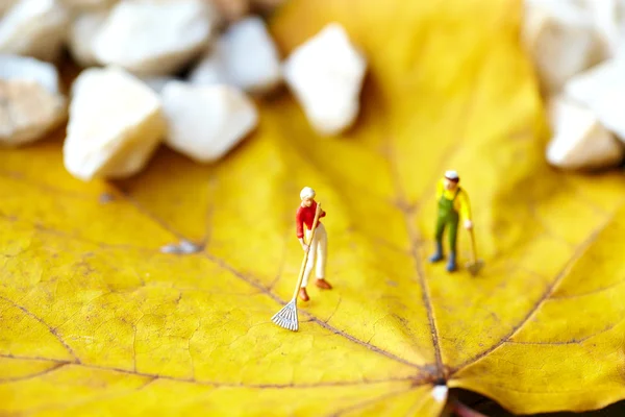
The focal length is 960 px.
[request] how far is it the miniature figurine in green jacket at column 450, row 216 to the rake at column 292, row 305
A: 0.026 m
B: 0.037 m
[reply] B: 0.037 m
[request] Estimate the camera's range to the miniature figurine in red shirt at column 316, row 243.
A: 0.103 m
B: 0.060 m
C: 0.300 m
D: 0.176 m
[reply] D: 0.176 m
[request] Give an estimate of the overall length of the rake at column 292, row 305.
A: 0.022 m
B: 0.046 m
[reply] A: 0.022 m
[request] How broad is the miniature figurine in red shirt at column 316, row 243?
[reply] 0.005 m.
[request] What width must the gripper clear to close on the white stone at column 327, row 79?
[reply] 0.017 m.
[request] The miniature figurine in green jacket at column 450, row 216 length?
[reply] 0.019 m.
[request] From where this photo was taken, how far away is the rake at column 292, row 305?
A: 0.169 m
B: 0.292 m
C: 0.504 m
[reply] A: 0.169 m
